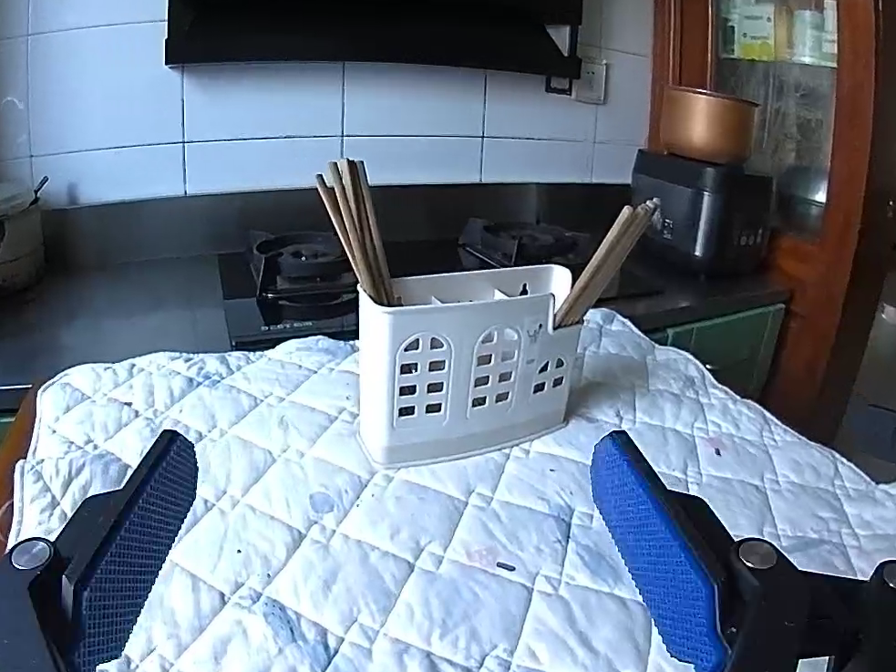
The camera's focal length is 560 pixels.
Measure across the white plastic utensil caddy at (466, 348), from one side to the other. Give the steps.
Real span: about 15.8 cm
Edges: (459, 273), (477, 452)
Span in pixels = sqrt((477 - 459)^2 + (452 - 273)^2) = 180 px
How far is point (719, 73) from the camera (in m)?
1.211
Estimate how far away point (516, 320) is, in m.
0.440
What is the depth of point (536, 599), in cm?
31.4
